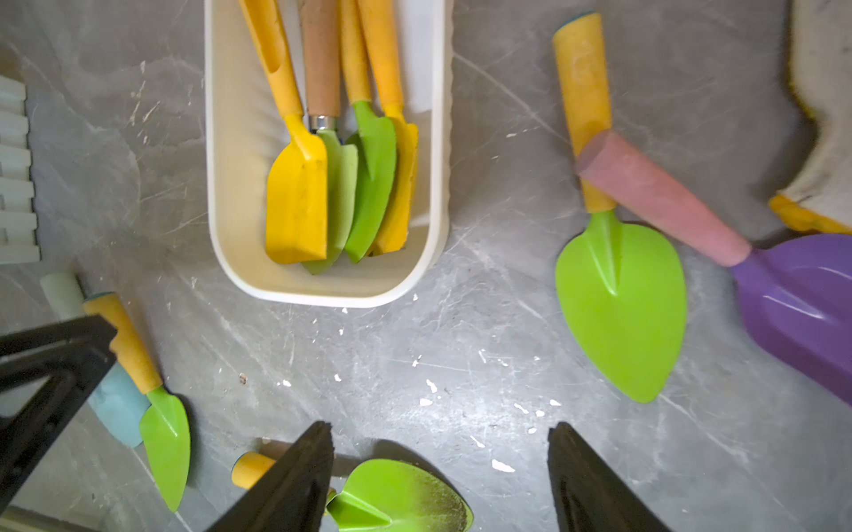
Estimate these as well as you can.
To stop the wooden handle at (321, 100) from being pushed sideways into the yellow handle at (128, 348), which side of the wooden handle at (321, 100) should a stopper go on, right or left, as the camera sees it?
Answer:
Left
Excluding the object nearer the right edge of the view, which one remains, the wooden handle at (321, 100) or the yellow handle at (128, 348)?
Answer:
The yellow handle
